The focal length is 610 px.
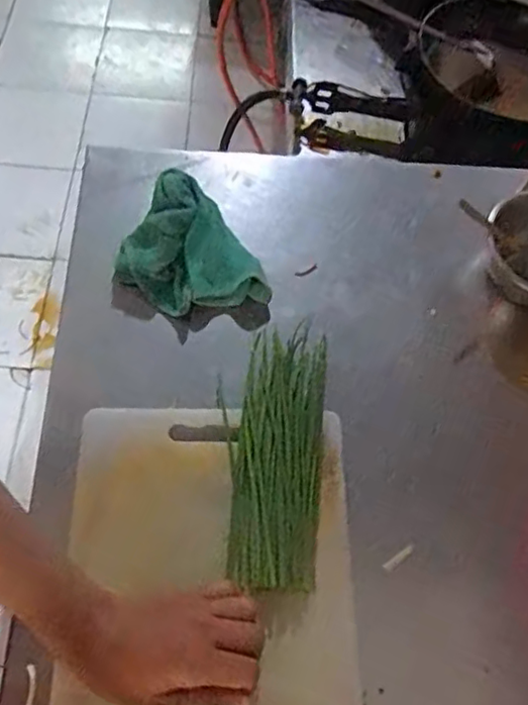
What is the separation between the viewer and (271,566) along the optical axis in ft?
1.594

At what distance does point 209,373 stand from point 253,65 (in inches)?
60.59

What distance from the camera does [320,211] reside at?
0.662 m

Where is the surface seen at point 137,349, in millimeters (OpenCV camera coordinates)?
(-119, -3, 580)

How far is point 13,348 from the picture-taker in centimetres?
140.5

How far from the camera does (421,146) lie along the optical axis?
3.306 ft

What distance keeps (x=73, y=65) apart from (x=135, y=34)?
0.224 m

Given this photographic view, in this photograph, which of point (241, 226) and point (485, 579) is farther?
point (241, 226)

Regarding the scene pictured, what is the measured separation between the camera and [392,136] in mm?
1020

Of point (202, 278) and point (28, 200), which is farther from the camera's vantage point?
point (28, 200)

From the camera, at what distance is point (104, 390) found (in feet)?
1.824

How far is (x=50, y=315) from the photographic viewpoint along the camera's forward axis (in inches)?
56.66

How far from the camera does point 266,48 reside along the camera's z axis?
5.758 ft

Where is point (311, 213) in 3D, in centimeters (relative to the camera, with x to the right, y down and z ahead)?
(5.2, -15.1, 66.0)

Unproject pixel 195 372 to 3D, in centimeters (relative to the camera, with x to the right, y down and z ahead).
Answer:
(-6.4, 1.8, 57.4)

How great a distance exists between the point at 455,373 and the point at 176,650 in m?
0.359

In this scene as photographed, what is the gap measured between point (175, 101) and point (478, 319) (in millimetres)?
1403

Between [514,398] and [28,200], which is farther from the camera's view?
[28,200]

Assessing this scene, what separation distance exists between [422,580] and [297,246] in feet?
1.147

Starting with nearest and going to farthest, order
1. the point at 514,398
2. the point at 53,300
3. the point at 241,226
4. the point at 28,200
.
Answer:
the point at 514,398
the point at 241,226
the point at 53,300
the point at 28,200

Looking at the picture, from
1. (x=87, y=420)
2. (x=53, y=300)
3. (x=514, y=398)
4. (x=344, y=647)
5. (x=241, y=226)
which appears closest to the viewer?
(x=344, y=647)

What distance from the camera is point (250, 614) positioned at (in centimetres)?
45.1

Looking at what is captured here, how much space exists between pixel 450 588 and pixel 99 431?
0.352m
